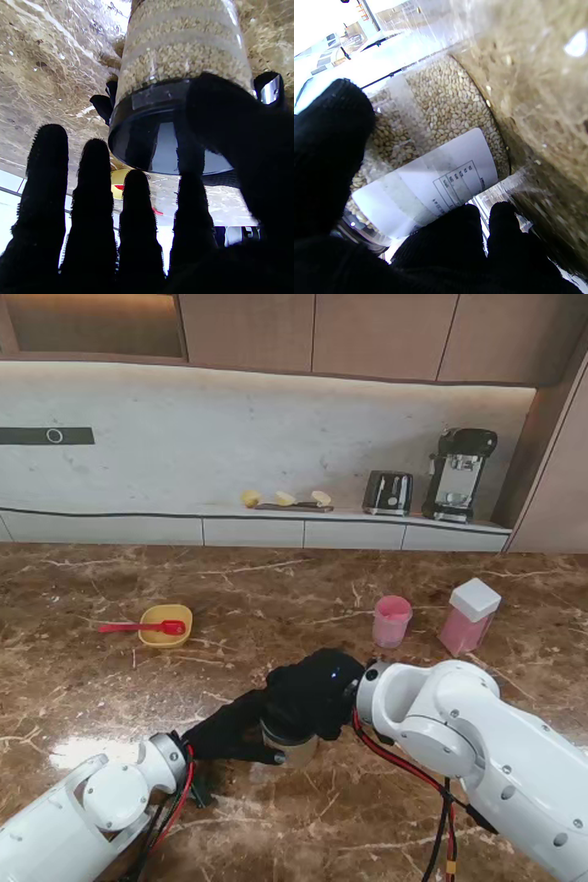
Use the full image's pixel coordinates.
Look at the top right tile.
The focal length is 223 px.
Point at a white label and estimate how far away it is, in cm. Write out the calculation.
Position in the image: (430, 180)
Endpoints: (369, 219), (491, 154)
Apparent span = sqrt((491 - 369)^2 + (219 - 154)^2) = 138 px
True span ≈ 6.1 cm
Distance from the camera = focal length * true span / apparent span = 223 * 6.1 / 138 = 9.9 cm
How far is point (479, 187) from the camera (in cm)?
10.7
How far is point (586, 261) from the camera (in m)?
0.085
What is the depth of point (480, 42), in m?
0.077
